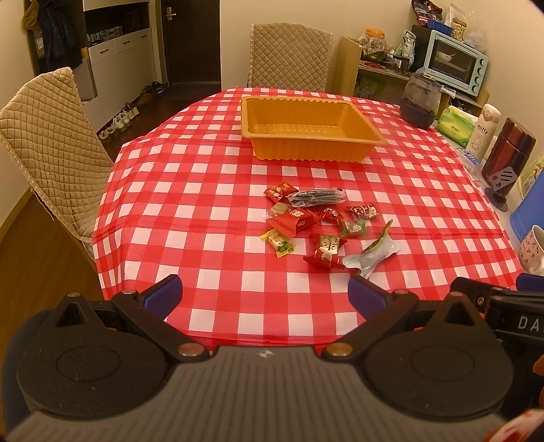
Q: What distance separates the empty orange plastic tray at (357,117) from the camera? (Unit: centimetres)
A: Approximately 52.6 cm.
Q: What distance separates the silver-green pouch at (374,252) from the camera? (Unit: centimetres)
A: Approximately 31.3 cm.
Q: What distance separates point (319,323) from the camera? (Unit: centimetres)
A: Approximately 26.9 cm.
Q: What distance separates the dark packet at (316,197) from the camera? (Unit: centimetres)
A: Approximately 37.2 cm.
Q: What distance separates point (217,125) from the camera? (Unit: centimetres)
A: Approximately 57.4 cm.
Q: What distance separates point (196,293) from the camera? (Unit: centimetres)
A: Approximately 28.8 cm.
